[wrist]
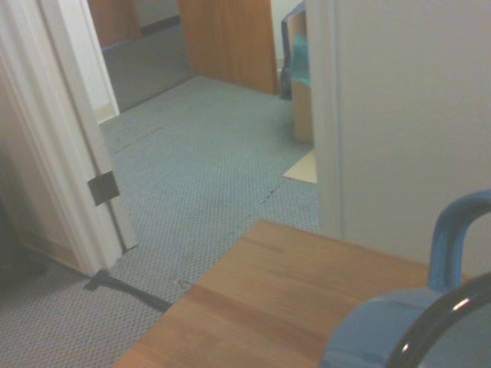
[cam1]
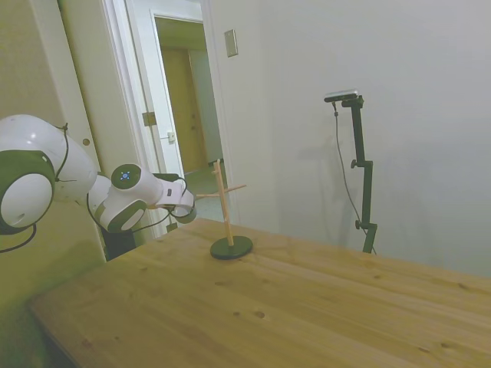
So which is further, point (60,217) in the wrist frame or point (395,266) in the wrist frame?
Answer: point (60,217) in the wrist frame
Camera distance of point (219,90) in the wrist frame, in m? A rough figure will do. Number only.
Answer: 2.8
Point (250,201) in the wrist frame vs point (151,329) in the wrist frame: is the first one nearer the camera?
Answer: Nope
